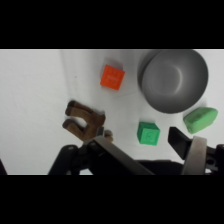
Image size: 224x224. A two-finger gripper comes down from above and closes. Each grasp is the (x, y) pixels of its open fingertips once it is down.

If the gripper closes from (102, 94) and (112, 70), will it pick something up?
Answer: No

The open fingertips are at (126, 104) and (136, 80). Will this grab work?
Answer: No

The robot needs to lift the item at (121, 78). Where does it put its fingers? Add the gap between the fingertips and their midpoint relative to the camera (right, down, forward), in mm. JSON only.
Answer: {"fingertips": [[99, 73], [124, 82]], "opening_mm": 78, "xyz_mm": [0, -107, 361]}

